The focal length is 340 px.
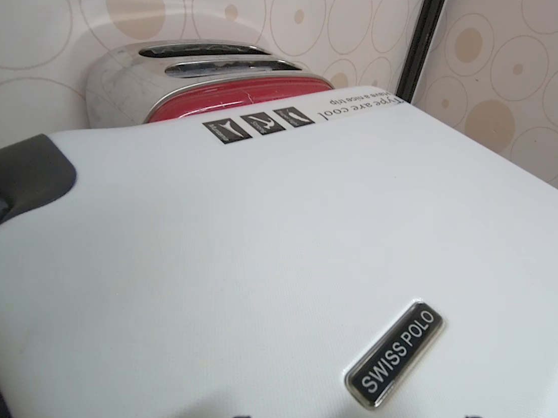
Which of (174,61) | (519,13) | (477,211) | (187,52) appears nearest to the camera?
(477,211)

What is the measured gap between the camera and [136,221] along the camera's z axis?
17.4cm

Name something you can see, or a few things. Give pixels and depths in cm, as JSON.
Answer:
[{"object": "SWISS POLO badge", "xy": [394, 354], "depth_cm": 12.6}]

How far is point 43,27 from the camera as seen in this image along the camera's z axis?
39.6 cm

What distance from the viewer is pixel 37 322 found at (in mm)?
136

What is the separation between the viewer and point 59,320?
0.137 metres

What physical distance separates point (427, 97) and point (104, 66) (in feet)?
2.049

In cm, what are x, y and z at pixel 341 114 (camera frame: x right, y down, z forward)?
(5.6, -7.6, 29.4)

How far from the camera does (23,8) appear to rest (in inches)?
15.03

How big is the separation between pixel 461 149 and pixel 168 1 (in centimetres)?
36.3

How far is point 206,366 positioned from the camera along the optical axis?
12.4 cm

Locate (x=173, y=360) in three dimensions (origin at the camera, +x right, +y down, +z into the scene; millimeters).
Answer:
(-35, 50, 125)

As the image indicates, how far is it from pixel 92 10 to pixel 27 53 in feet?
0.232

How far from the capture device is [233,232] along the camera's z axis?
0.171 metres

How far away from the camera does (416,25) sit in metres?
0.698

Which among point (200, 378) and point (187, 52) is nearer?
point (200, 378)

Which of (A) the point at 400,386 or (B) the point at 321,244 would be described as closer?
(A) the point at 400,386

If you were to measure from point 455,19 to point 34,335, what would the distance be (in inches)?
31.04
